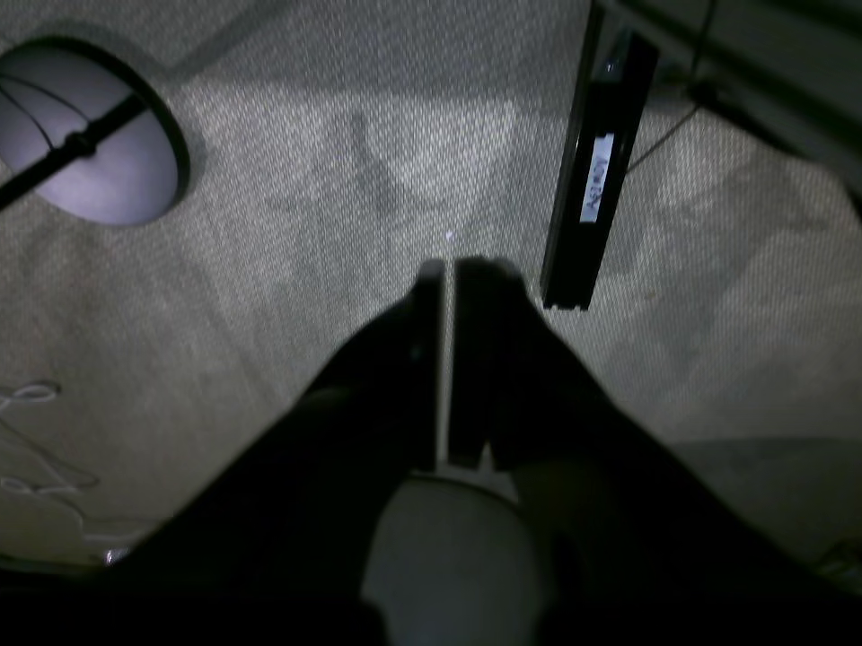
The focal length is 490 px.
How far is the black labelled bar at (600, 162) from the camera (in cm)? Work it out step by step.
Actual size: about 7.7 cm
Opposite edges: (563, 155), (626, 168)
Apparent size = sqrt((626 - 563)^2 + (168 - 155)^2) = 64 px
Distance = focal length * actual size / apparent size = 490 * 7.7 / 64 = 59.0 cm
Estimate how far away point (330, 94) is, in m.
0.569
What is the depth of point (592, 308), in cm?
75.0
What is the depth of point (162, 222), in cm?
68.1
